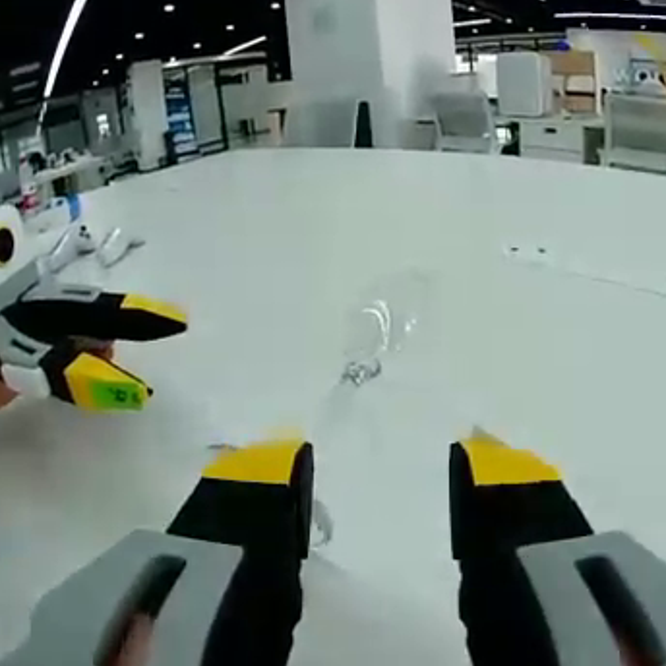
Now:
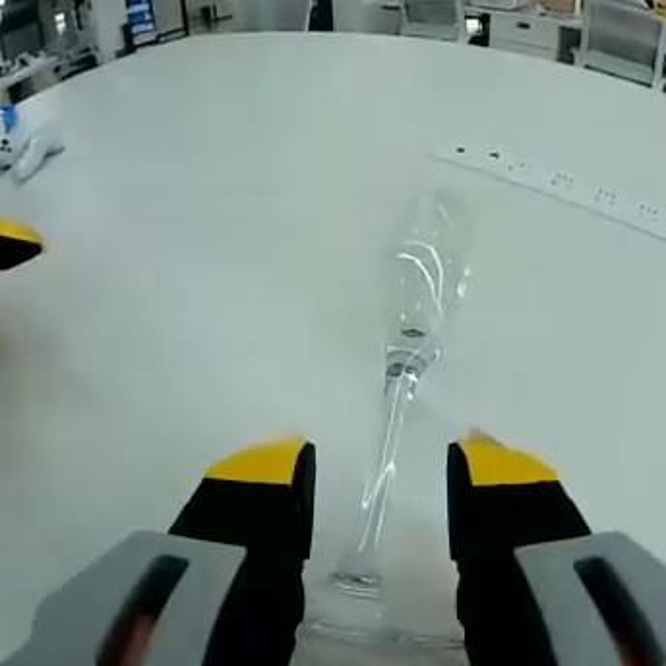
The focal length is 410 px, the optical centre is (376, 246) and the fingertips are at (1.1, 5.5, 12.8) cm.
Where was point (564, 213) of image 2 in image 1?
[587, 288]
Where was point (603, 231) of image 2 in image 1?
[626, 300]
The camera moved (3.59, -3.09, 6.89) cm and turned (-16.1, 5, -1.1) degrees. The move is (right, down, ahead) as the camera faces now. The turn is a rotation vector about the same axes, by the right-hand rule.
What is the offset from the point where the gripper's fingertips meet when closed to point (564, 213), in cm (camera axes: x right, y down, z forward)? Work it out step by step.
In image 1: (587, 288)
Lens distortion: too large to triangulate
Depth by eye ≈ 30.9 cm
Right of the camera ≈ 15.3 cm
Down from the camera ≈ -2.6 cm
Offset = (right, down, depth) - fingertips = (15.3, -2.6, 30.9) - (1.1, 5.5, 12.8) = (14.2, -8.1, 18.1) cm
If I closed now, would that point be between the fingertips? no
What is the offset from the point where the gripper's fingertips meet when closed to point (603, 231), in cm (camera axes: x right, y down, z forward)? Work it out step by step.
In image 1: (626, 300)
Lens distortion: too large to triangulate
Depth by eye ≈ 28.8 cm
Right of the camera ≈ 17.9 cm
Down from the camera ≈ -1.2 cm
Offset = (right, down, depth) - fingertips = (17.9, -1.2, 28.8) - (1.1, 5.5, 12.8) = (16.8, -6.7, 16.0) cm
If I closed now, would that point be between the fingertips? no
